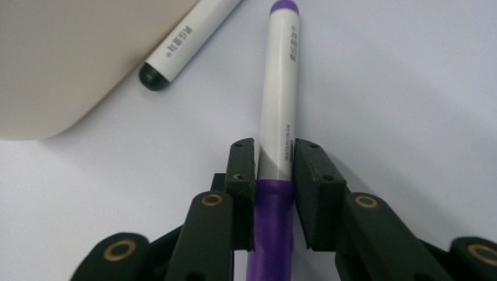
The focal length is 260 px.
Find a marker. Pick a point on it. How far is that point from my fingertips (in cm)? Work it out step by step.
Where the fingertips would meet: pixel (268, 160), depth ≈ 11.2 cm
Marker: pixel (170, 57), depth ≈ 12.0 cm
Forward = object depth − fingertip depth = 12.0 − 11.2 = 0.8 cm
Right of the fingertips ≈ -4.6 cm
Down from the fingertips ≈ -4.8 cm
Straight-line distance = √(forward² + right² + down²) = √(0.8² + (-4.6)² + (-4.8)²) = 6.7 cm
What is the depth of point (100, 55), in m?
0.106
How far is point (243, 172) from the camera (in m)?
0.077
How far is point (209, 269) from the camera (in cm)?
4.8
